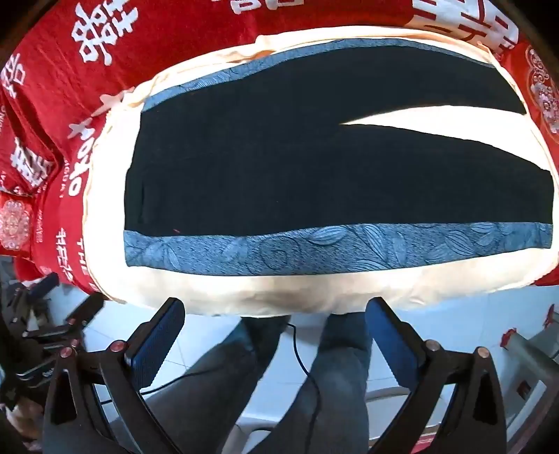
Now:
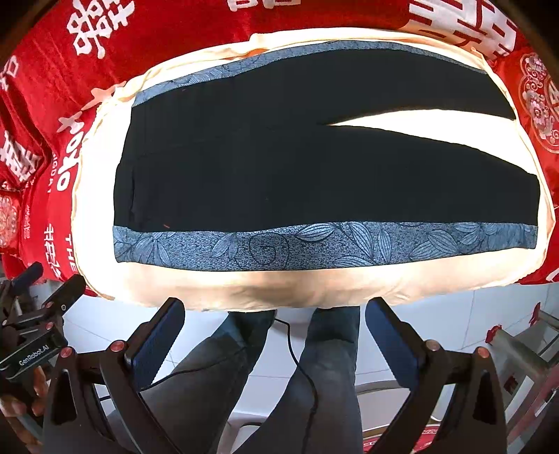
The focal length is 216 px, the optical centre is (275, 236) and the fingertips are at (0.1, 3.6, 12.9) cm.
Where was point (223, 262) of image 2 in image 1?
[233, 266]
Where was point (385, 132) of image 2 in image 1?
[396, 130]
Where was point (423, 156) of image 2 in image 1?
[434, 155]
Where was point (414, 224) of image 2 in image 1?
[429, 225]
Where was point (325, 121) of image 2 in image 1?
[336, 120]
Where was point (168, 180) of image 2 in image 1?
[178, 184]
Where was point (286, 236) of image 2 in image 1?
[297, 239]
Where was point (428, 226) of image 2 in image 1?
[443, 227]
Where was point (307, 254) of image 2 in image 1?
[319, 258]
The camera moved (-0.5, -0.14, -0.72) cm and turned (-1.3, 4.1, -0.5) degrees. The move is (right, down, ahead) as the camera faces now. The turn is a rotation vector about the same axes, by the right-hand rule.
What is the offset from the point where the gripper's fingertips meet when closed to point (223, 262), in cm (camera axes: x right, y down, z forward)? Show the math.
Match in image 1: (233, 266)
Lens distortion: small
With the camera's turn undone = (233, 266) rotated by (1.3, -4.1, 0.5) degrees = (217, 261)
Shift in x = 217 - 223 = -6 px, too small to triangulate
Depth: about 27.4 cm
Right of the camera: about -6.8 cm
Down from the camera: about 3.3 cm
Offset = (right, down, depth) - fingertips = (-6.8, 3.3, 27.4) - (0.1, 3.6, 12.9) = (-6.9, -0.3, 14.5) cm
If I closed now, would that point be between the fingertips? no
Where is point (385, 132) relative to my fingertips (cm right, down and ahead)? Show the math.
Match in image 1: (396, 130)
Lens distortion: too large to triangulate
Depth: about 22.7 cm
Right of the camera: about 14.1 cm
Down from the camera: about -13.3 cm
Offset = (right, down, depth) - fingertips = (14.1, -13.3, 22.7) - (0.1, 3.6, 12.9) = (14.0, -16.9, 9.8) cm
If I closed now, would that point be between the fingertips? no
